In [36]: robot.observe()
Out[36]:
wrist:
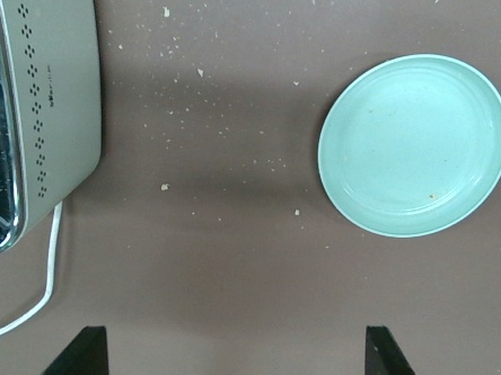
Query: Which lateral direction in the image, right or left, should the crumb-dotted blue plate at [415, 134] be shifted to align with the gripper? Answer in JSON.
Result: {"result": "left"}
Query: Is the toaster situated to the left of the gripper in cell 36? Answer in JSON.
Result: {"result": true}
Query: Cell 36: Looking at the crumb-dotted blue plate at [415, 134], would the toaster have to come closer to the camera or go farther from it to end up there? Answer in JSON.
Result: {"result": "farther"}
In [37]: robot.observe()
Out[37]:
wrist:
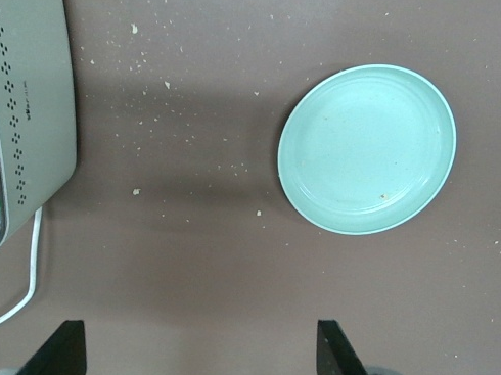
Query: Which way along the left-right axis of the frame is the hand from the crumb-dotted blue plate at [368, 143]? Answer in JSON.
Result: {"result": "left"}
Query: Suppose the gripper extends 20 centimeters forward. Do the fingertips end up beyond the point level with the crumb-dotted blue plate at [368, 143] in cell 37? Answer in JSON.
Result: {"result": false}
